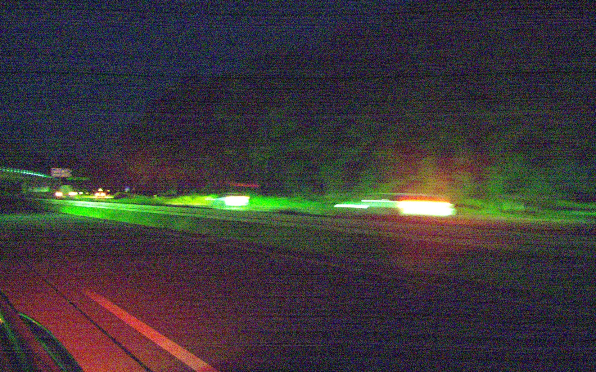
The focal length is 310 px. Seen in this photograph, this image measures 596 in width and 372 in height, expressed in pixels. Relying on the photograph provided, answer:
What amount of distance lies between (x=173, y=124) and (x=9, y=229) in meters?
37.2

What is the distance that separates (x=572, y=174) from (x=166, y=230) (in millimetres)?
23757

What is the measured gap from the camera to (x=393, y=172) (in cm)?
2978

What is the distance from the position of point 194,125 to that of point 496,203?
41.1 meters

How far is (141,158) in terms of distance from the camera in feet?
159

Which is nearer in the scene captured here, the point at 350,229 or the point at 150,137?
the point at 350,229

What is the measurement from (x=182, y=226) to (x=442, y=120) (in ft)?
71.6

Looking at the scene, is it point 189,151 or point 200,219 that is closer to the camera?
point 200,219

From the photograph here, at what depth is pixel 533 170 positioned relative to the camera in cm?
2271

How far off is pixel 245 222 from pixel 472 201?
31.7 feet

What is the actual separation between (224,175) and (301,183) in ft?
46.3

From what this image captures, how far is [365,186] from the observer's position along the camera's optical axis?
28.3 metres

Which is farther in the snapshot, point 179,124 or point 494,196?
point 179,124

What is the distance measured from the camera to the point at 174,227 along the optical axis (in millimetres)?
11232

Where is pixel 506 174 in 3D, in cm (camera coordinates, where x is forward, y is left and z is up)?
(2203, -1516, 73)

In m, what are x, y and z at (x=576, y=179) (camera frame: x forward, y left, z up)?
(19.41, -17.72, 0.33)

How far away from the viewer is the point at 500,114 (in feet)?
59.2

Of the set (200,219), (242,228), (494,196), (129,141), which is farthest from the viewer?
(129,141)

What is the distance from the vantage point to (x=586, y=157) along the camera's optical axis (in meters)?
22.3

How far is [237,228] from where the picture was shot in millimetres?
9787

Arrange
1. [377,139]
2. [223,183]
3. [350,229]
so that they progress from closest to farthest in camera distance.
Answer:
1. [350,229]
2. [377,139]
3. [223,183]

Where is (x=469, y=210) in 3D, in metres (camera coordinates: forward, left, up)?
(12.97, -7.37, -1.06)

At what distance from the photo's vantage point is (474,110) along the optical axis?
63.6 feet
